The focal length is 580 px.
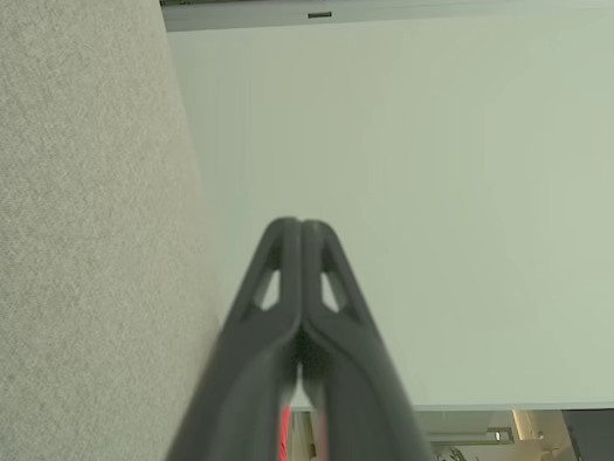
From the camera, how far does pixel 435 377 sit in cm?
138.9

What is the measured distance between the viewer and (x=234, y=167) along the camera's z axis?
0.993 metres

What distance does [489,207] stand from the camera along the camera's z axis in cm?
105.1

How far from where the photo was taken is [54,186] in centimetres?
25.3

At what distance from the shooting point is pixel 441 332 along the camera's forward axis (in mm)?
1278

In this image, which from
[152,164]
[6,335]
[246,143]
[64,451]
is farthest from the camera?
[246,143]

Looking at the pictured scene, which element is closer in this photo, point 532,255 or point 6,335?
point 6,335

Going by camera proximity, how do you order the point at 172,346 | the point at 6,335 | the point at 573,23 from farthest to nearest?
the point at 573,23
the point at 172,346
the point at 6,335

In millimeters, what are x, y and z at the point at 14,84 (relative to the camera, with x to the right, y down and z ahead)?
(-119, -59, 223)

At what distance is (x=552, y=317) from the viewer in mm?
1252

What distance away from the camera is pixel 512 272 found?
1.160m

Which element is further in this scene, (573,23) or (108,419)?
(573,23)

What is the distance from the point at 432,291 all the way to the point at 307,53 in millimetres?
579

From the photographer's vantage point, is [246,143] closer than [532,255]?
Yes

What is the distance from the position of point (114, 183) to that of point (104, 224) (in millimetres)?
26

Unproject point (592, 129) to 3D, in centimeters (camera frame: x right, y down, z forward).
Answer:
(47.0, -16.8, 95.0)

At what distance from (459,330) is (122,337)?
105.5 cm

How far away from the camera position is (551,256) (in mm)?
1137

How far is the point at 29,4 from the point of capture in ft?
0.764

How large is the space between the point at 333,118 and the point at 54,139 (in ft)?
2.328

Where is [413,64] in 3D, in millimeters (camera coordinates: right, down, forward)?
(163, -254, 870)

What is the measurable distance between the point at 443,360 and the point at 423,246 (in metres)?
0.370

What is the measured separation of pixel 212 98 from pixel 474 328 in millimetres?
760
